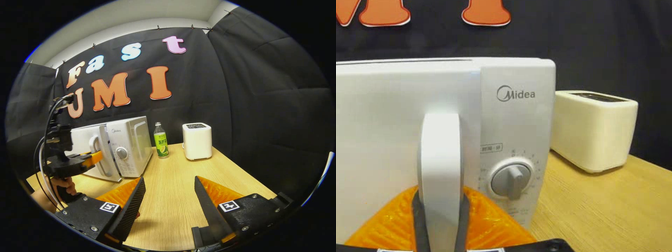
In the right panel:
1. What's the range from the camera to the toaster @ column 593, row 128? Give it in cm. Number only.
41.0
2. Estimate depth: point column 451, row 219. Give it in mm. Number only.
123
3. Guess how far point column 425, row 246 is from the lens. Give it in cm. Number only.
8.6
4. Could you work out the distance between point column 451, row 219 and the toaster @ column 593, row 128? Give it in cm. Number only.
35.3
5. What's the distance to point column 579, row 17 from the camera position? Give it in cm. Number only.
61.2
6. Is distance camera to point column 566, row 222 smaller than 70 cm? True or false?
True.
